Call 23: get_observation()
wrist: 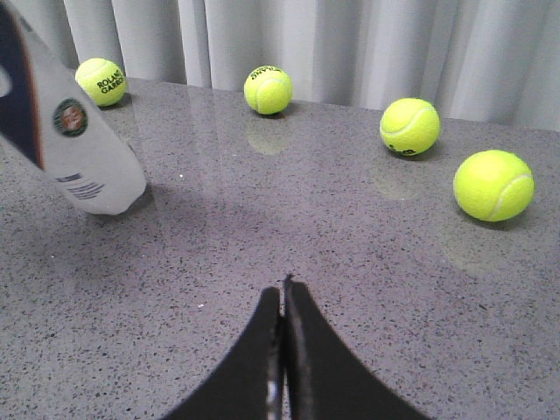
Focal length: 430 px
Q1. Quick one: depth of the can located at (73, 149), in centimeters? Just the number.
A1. 34.5

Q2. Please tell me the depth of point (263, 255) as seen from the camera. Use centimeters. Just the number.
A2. 37.4

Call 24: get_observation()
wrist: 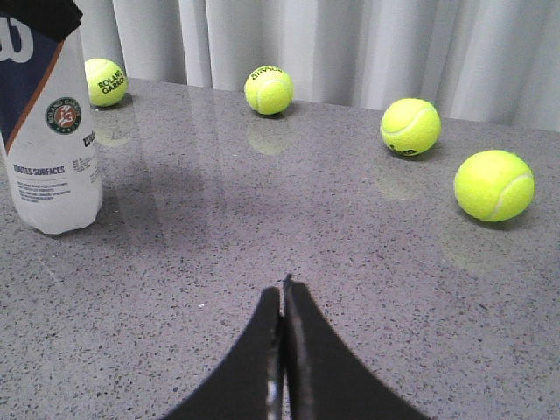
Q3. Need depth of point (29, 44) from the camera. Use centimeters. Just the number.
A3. 29.3

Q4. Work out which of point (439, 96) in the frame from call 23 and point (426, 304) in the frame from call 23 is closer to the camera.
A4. point (426, 304) in the frame from call 23

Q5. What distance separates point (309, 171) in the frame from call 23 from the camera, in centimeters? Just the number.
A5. 49.5

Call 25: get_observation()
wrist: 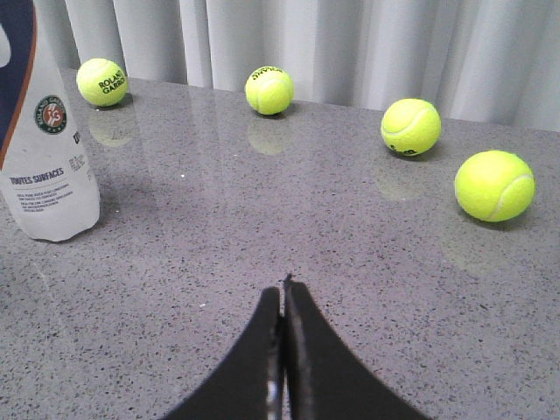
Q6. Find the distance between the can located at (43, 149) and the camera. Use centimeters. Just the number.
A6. 33.9

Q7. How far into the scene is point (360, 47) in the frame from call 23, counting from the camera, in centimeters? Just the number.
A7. 63.4

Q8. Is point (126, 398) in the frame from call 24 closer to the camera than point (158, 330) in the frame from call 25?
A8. Yep

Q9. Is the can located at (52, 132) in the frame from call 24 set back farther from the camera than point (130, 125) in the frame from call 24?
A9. Nope

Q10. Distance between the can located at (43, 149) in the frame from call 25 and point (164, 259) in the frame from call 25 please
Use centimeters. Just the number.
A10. 12.8

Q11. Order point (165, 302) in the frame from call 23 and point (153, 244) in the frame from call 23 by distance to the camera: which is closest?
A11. point (165, 302) in the frame from call 23

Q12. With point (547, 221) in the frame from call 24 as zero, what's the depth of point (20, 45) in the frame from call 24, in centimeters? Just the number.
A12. -12.7

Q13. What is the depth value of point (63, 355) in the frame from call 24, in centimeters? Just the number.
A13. 29.1

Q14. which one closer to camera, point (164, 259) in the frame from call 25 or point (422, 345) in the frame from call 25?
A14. point (422, 345) in the frame from call 25

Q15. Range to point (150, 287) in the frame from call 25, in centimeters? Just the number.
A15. 34.3

